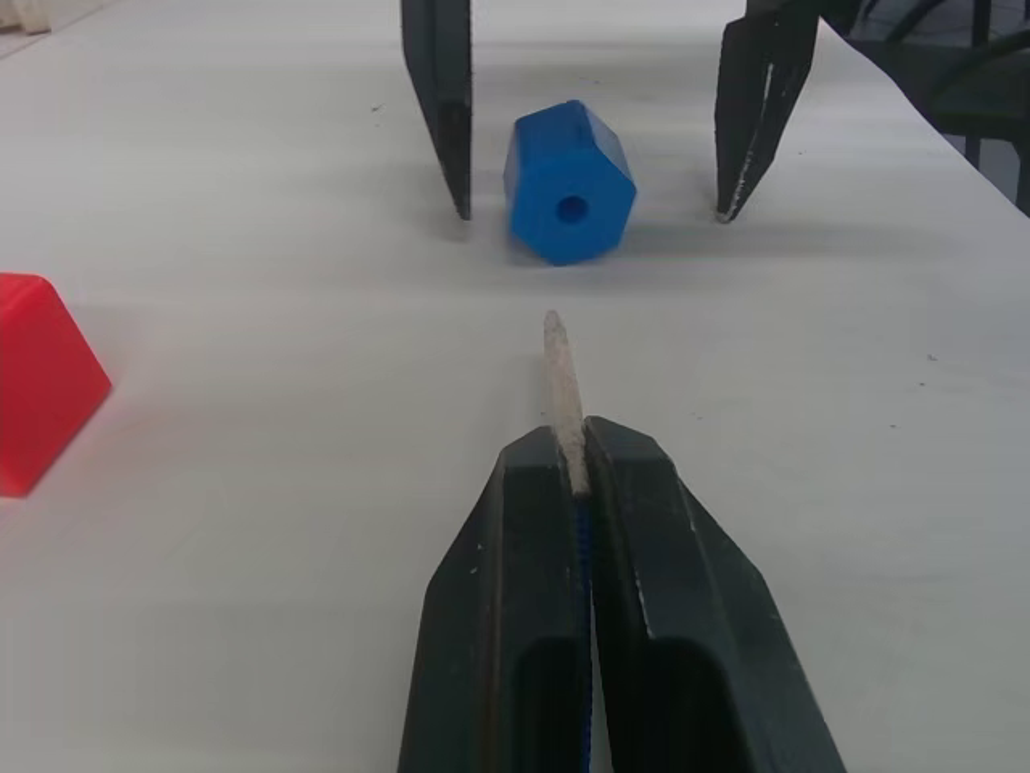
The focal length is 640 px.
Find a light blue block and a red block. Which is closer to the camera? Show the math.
Light blue block: at (570, 189), depth: about 15.4 cm
Red block: at (55, 385), depth: about 11.9 cm
Compare the depths: 11.9 < 15.4
Closer: red block
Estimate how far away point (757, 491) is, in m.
0.111
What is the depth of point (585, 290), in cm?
15.7
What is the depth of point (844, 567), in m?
0.101
